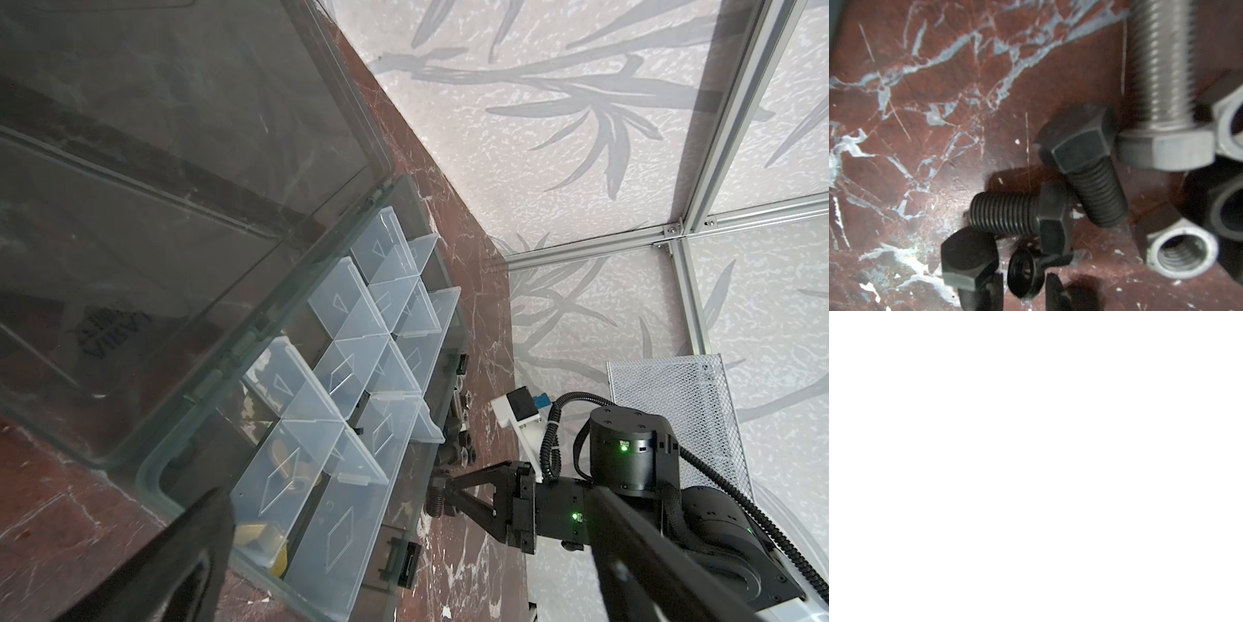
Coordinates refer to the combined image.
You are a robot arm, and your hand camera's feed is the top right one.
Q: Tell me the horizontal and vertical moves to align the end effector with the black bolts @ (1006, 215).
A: left 0.5 cm and up 3.6 cm
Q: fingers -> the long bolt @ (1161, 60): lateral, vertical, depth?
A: right 3.9 cm, up 8.6 cm and back 0.0 cm
